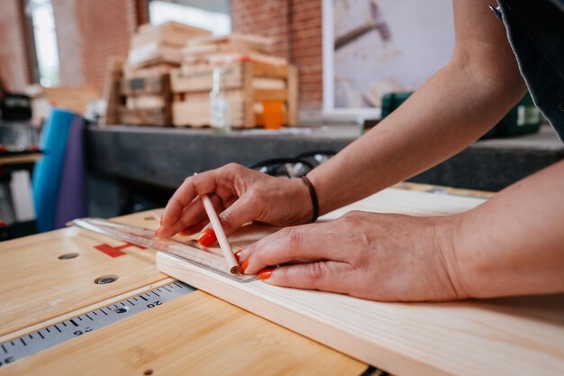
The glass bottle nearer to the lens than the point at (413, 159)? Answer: no
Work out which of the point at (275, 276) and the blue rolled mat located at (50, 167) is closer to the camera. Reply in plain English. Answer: Looks like the point at (275, 276).
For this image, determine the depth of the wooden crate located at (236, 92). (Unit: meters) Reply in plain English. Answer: It's about 1.70 metres away.
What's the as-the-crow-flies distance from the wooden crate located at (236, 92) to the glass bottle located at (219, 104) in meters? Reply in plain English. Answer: Just about 0.09 metres.
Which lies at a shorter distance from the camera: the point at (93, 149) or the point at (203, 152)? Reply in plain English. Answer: It's the point at (203, 152).
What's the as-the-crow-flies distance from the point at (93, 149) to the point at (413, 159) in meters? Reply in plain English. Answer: Looks like 1.61 metres.
